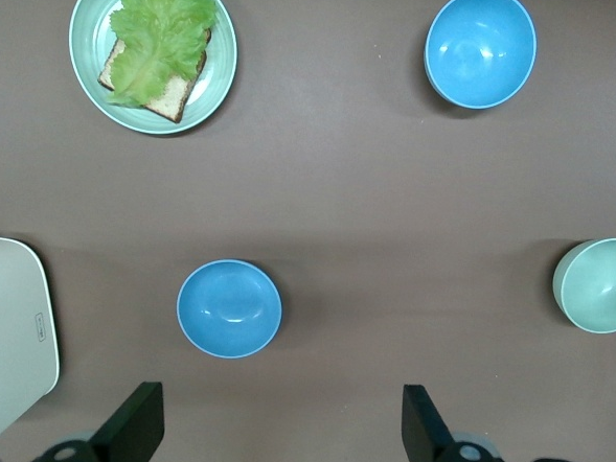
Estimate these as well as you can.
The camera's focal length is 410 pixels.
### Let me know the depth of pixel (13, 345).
approximately 18.6in

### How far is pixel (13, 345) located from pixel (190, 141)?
approximately 12.8in

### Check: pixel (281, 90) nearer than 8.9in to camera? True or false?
false

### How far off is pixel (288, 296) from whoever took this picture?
approximately 22.6in

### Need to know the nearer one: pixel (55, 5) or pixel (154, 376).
pixel (55, 5)

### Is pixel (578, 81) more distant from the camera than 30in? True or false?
false

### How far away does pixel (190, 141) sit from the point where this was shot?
approximately 21.0in

